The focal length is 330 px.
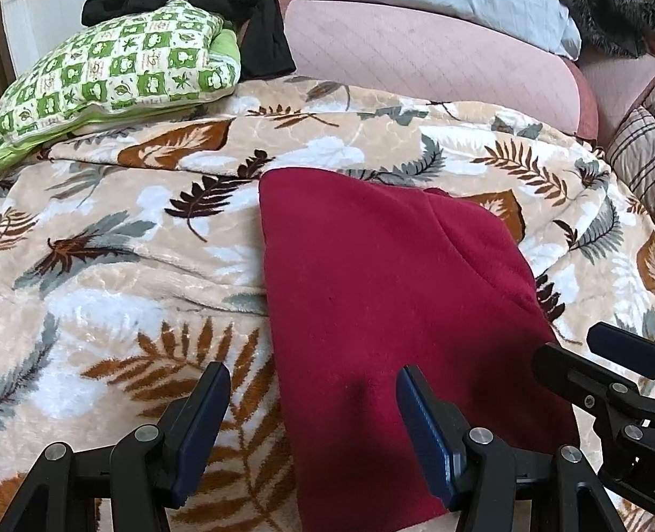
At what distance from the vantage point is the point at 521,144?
446mm

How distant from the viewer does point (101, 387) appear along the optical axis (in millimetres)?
177

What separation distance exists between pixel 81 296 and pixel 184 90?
345mm

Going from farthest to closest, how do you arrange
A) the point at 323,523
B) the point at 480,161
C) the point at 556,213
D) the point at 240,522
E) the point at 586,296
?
the point at 480,161
the point at 556,213
the point at 586,296
the point at 240,522
the point at 323,523

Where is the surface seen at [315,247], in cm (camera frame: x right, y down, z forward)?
(-0.8, -1.2, 20.7)

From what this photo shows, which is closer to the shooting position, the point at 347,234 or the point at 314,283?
the point at 314,283

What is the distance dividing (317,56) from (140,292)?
49.2cm

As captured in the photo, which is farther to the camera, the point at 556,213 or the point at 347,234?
the point at 556,213

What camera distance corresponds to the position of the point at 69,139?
0.419m

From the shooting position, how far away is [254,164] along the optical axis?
35.9cm

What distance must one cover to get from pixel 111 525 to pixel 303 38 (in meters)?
0.677

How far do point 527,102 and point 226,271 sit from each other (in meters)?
0.636

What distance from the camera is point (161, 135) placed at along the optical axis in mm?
403

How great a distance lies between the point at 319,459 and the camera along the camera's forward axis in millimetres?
131

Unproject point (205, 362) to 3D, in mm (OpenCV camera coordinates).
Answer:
(-81, 64, 204)

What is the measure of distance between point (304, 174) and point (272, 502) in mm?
231

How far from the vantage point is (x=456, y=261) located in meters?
0.206

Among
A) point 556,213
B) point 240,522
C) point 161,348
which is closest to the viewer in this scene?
point 240,522

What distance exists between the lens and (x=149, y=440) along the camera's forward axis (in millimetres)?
66

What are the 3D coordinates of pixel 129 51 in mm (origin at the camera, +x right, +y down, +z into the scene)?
(-292, -335, 356)

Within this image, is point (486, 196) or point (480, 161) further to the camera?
point (480, 161)

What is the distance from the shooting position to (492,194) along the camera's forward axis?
0.378 meters

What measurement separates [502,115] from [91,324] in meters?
0.676
